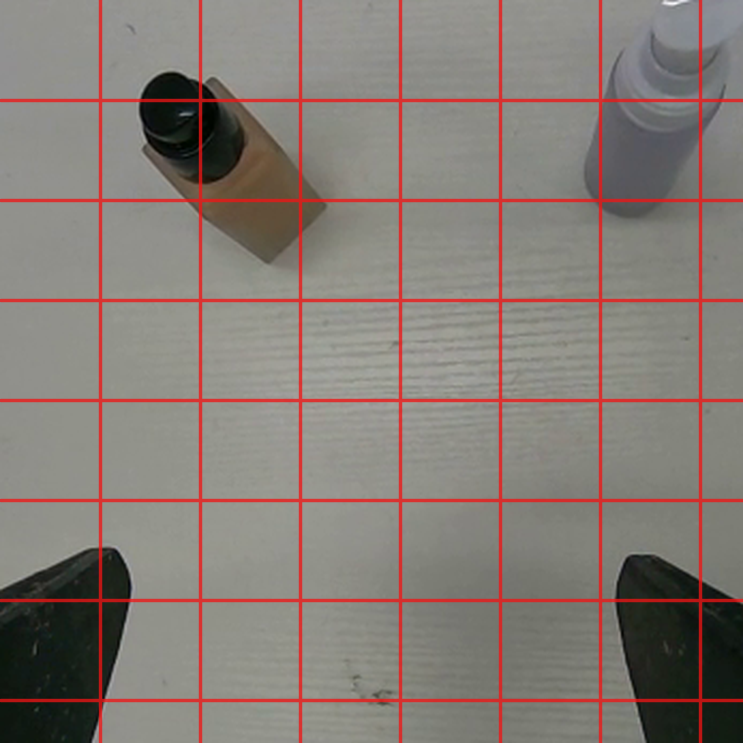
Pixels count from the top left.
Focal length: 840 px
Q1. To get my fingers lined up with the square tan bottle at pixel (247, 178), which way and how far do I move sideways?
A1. 4.0 cm left

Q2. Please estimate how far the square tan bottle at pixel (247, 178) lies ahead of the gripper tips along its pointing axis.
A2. ~13.6 cm

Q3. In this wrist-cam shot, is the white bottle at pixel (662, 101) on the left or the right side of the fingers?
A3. Right

